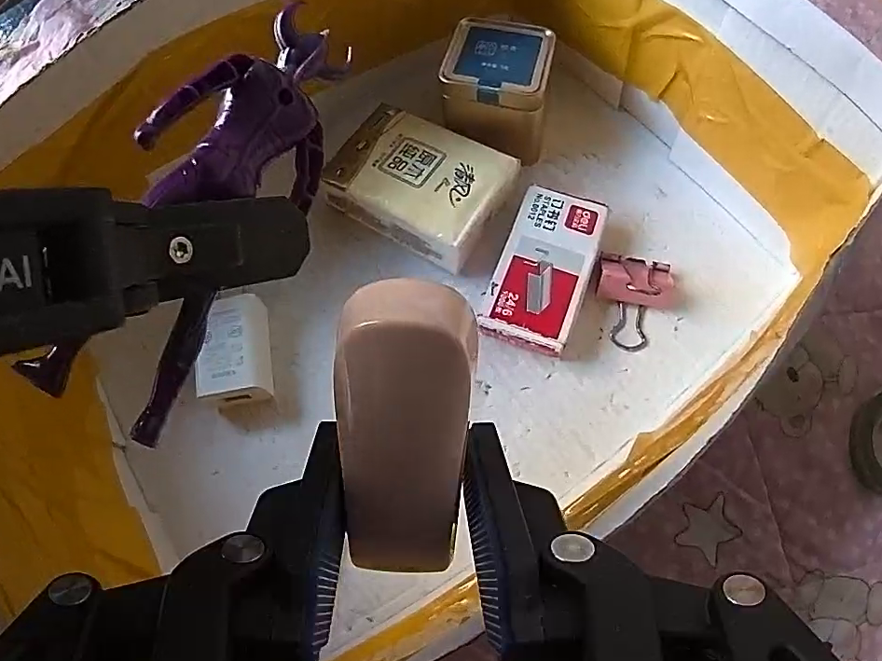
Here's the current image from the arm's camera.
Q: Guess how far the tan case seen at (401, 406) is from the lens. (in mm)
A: It's 94 mm away.
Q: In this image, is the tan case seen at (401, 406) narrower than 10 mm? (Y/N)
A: N
